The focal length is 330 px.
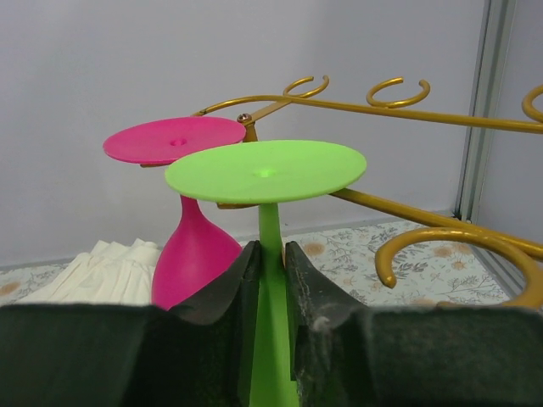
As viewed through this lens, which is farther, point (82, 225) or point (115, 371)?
point (82, 225)

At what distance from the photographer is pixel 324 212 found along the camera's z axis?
69.6 centimetres

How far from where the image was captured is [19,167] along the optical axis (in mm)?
632

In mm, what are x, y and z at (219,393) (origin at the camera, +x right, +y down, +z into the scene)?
(-11, 36, 64)

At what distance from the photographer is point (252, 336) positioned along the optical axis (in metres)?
0.108

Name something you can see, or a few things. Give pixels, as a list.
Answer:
- lime-green glass [265, 169]

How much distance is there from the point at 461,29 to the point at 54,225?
0.851 m

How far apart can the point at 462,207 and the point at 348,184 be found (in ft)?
2.153

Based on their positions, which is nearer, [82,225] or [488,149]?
[488,149]

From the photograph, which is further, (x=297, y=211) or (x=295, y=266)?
(x=297, y=211)

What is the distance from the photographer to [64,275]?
0.590 m

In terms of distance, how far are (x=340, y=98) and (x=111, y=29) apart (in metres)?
0.387

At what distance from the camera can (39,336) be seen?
3.3 centimetres

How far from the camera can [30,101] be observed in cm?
56.9

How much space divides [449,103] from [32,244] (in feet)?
2.944

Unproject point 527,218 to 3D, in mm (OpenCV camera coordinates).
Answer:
(389, 17, 505)

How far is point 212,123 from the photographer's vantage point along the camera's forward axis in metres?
0.199

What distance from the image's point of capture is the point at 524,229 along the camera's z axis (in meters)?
0.514
